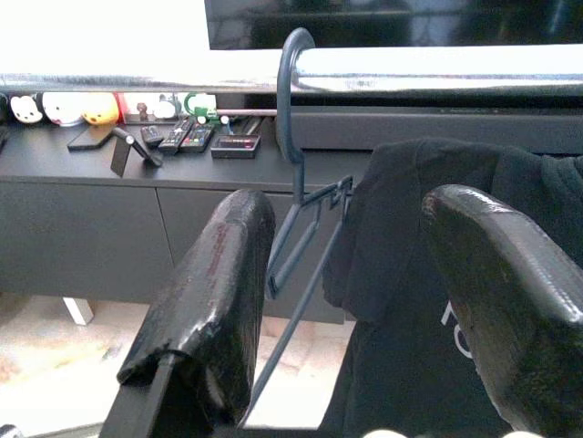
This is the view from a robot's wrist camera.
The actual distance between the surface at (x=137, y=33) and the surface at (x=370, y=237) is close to 36.1 inches.
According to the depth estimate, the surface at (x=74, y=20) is 37.0 inches from the camera.
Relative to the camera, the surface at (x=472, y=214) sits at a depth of 3.1 inches.
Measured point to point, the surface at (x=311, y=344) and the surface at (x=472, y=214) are 40.2 inches apart.
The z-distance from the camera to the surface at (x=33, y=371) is 38.0 inches.
